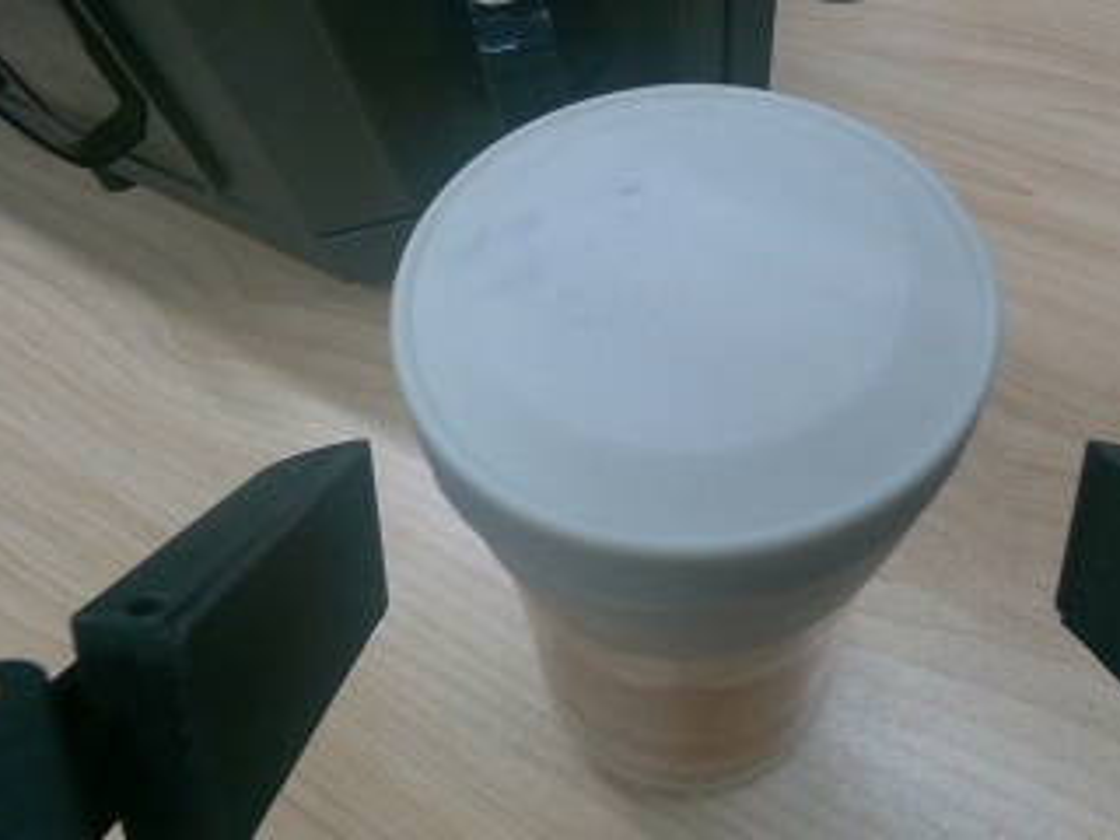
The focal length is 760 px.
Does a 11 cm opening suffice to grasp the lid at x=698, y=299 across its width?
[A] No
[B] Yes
B
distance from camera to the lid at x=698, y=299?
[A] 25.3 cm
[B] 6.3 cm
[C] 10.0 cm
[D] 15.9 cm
B
